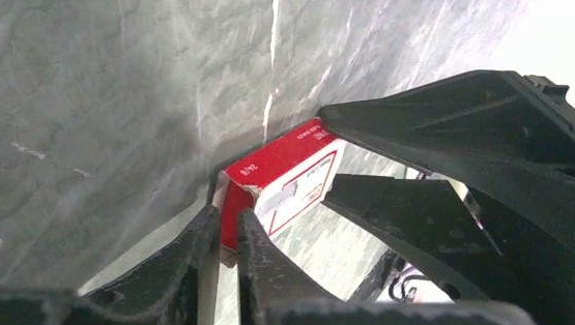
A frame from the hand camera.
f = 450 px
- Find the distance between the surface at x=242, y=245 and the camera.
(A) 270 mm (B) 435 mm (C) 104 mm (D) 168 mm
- (C) 104 mm
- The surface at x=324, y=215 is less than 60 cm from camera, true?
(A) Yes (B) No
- (A) Yes
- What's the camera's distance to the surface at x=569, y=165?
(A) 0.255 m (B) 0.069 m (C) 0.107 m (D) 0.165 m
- (D) 0.165 m
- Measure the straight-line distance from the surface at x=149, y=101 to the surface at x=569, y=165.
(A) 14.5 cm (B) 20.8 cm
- (A) 14.5 cm
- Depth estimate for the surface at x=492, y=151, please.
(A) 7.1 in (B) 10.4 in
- (A) 7.1 in
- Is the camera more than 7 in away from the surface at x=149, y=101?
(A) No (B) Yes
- (A) No
